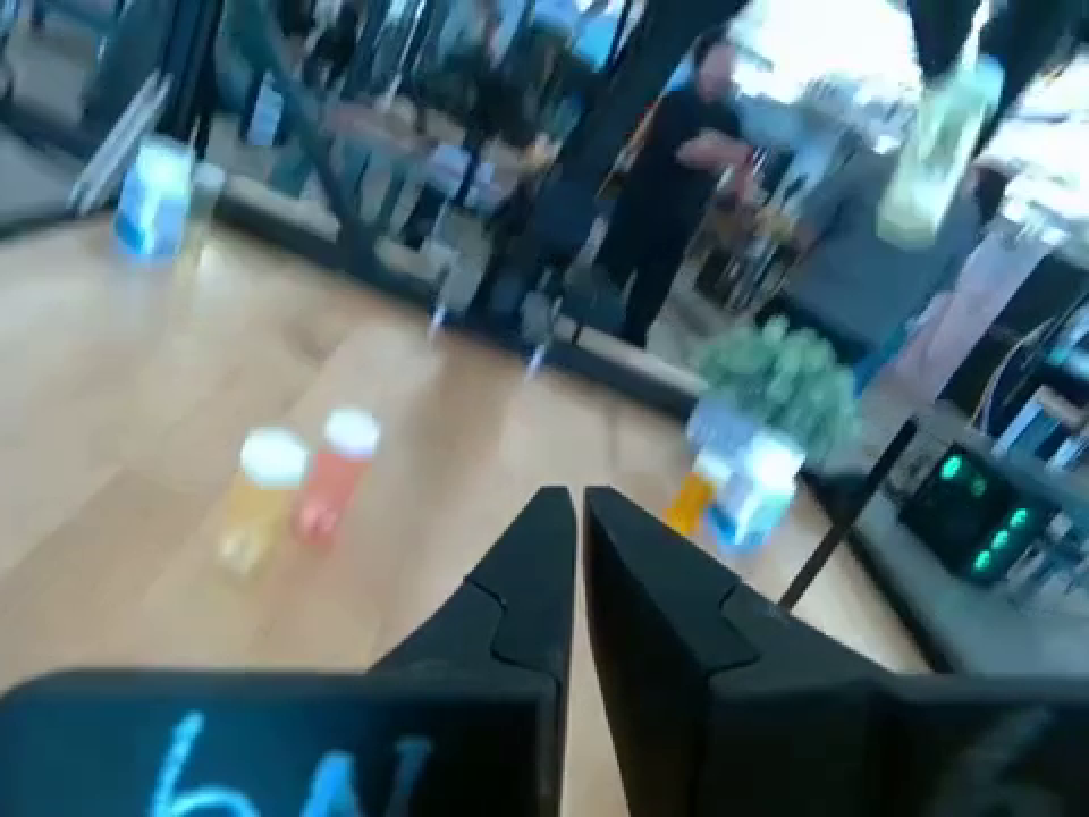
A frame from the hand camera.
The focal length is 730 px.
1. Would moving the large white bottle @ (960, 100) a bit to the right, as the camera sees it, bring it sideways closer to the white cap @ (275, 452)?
No.
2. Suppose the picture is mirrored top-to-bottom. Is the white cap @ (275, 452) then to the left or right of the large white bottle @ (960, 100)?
Left.
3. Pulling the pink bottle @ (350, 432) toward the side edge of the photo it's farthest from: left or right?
Right.
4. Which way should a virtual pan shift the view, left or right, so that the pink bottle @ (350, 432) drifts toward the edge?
Right.
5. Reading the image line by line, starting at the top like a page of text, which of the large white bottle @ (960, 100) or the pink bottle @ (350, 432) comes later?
The pink bottle.
